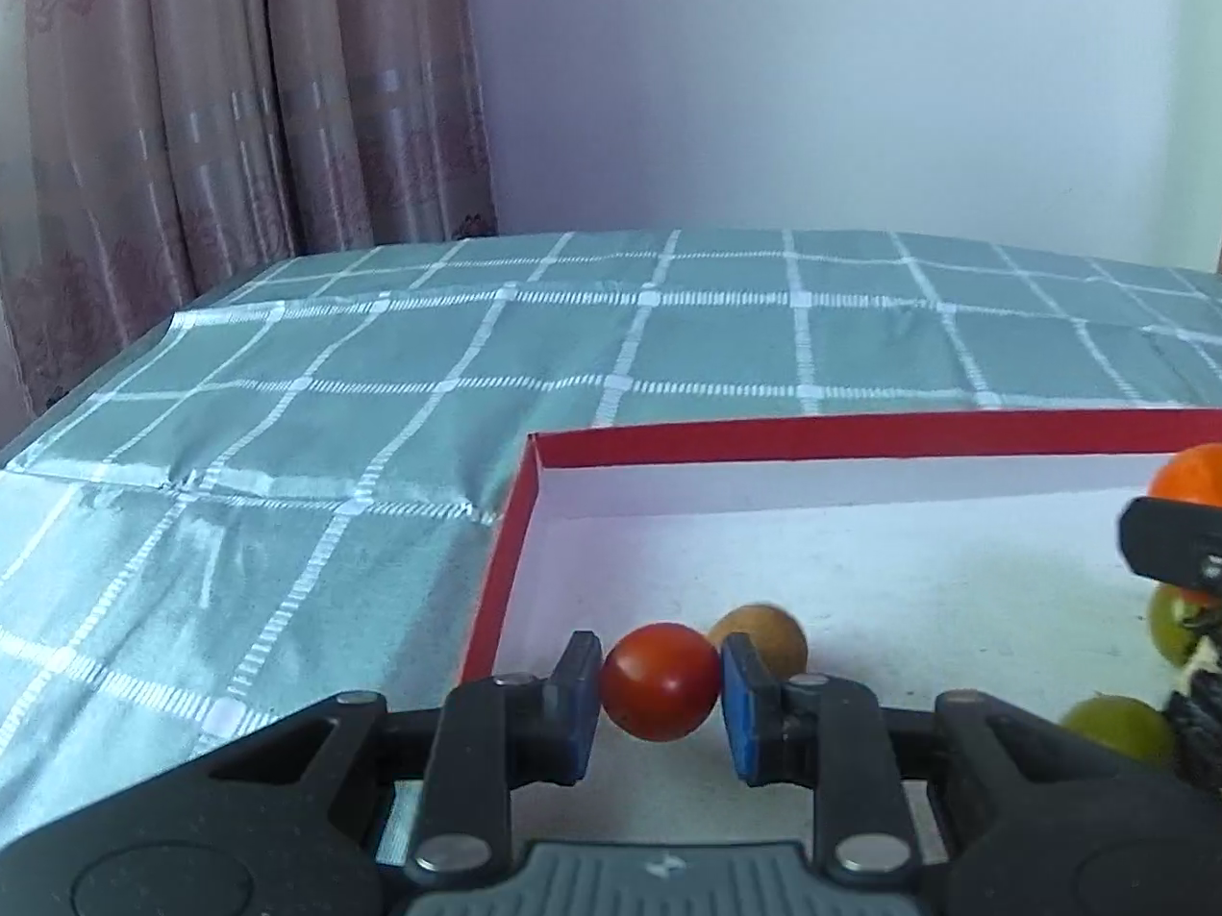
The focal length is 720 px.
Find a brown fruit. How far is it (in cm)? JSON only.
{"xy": [778, 622], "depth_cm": 17.7}
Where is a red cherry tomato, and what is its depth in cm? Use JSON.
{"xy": [660, 679], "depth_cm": 14.0}
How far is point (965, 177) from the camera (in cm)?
93.2
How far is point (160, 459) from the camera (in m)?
0.299
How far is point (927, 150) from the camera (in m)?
0.931
